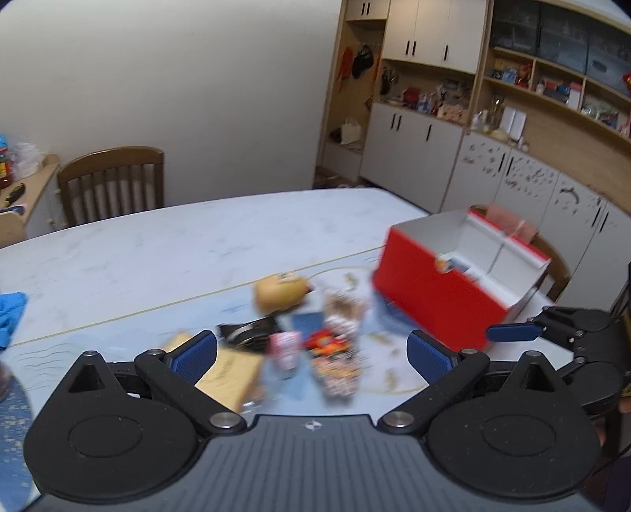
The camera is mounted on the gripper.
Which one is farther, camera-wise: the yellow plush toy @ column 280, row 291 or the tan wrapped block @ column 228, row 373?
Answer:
yellow plush toy
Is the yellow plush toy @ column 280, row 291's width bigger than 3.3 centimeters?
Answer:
yes
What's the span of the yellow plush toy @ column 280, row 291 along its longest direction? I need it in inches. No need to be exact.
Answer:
3
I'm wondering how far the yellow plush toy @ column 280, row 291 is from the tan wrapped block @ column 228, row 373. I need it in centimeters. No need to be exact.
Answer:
14
